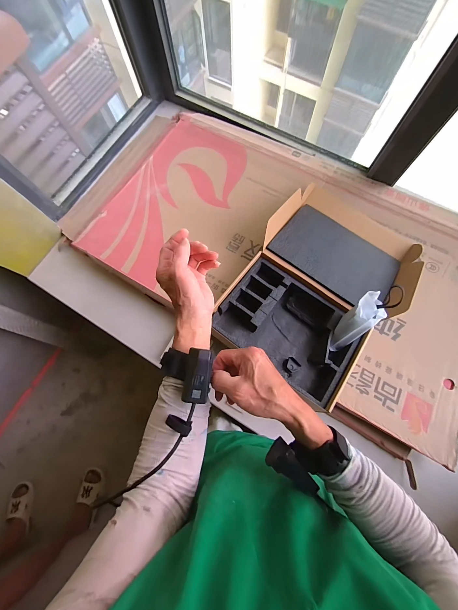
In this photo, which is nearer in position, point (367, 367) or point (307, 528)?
point (307, 528)

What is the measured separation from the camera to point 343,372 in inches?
23.76

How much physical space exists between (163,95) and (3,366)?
1.857 metres

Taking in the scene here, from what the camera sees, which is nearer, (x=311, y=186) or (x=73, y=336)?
(x=311, y=186)

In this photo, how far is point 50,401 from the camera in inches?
64.22

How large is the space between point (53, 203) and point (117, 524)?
3.356 ft

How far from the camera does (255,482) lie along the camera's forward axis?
35.0 cm

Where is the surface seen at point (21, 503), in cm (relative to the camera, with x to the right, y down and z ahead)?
(-124.0, 118.6, 145.7)

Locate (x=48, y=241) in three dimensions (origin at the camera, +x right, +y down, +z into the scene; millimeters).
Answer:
(-662, -234, 898)

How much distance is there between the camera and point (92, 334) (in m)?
1.654

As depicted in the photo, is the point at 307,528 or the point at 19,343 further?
the point at 19,343

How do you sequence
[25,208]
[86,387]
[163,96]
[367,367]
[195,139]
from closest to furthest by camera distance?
1. [367,367]
2. [25,208]
3. [195,139]
4. [163,96]
5. [86,387]

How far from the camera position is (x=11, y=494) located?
1.492 m

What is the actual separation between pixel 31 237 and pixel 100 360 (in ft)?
3.391

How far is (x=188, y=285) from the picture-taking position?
1.167 ft

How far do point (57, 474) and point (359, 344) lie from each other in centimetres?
200.4

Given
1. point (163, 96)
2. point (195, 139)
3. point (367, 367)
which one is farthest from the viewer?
point (163, 96)

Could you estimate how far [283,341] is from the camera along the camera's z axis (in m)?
0.693

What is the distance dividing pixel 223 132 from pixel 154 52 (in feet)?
1.150

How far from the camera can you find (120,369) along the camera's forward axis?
5.425 feet

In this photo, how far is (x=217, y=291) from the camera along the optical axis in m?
0.765

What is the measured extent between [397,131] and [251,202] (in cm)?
45.0

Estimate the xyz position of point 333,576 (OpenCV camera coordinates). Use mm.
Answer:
(90, 234, 211)
